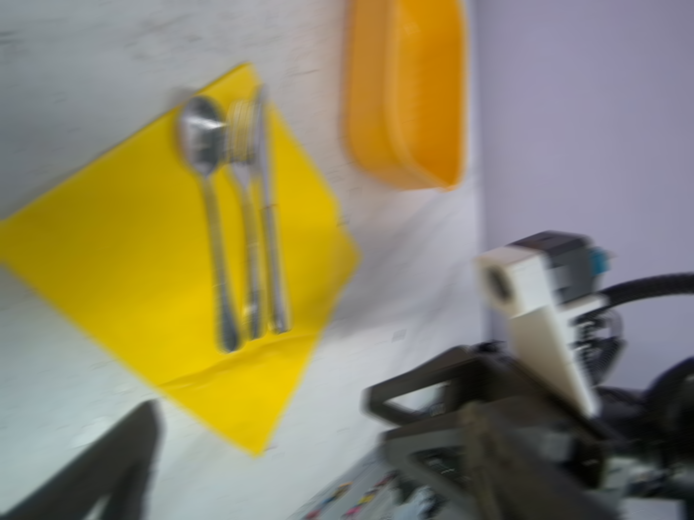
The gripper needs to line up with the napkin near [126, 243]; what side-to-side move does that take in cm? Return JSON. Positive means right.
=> {"right_cm": -10.7}
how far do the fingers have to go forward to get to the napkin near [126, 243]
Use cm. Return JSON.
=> {"value_cm": 9.8}
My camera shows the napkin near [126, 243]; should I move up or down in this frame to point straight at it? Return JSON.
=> {"value": "up"}
